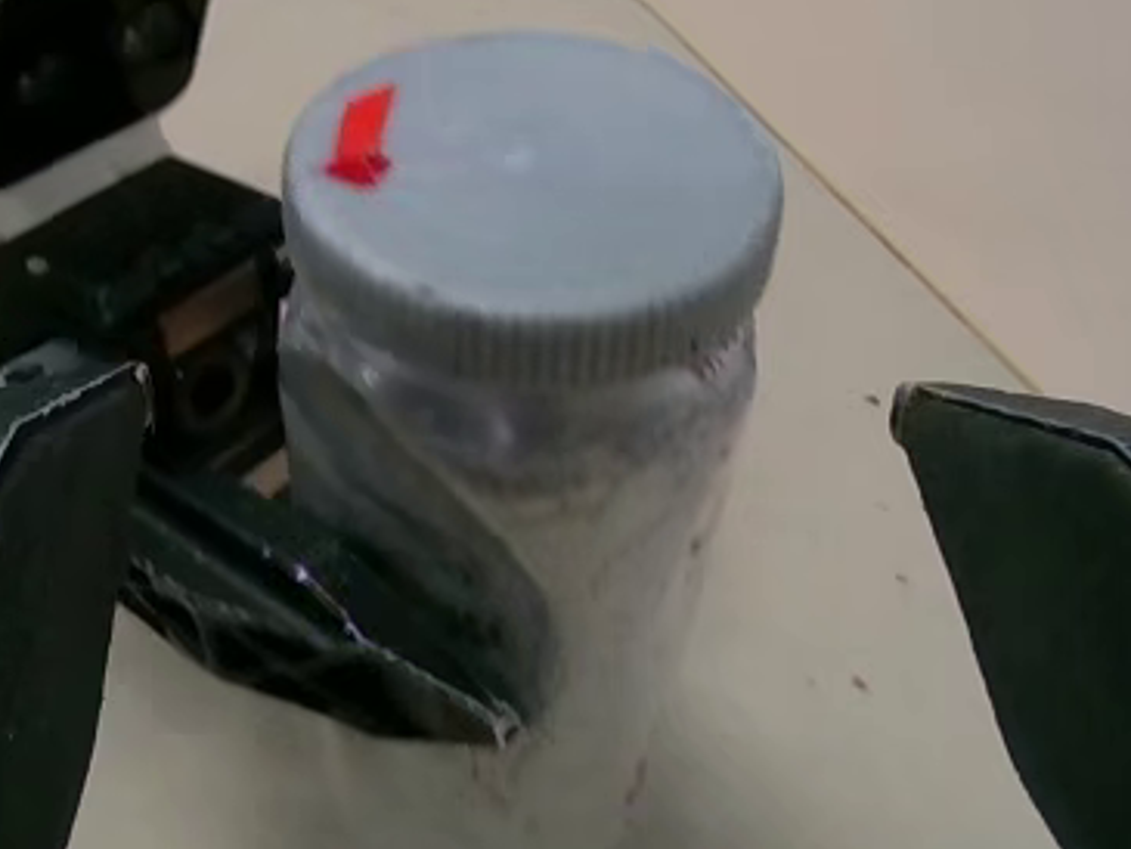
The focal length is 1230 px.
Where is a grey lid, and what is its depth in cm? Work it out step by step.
Position in the image: (568, 224)
Edges: (287, 189), (778, 227)
Size in the image = sqrt((778 - 287)^2 + (227 - 189)^2) = 492 px
Physical size: about 5.0 cm
Distance from the camera = focal length * physical size / size in the image = 1230 * 5.0 / 492 = 12.5 cm
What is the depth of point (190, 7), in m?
0.176
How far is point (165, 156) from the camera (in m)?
0.203
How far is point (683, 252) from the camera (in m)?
0.118
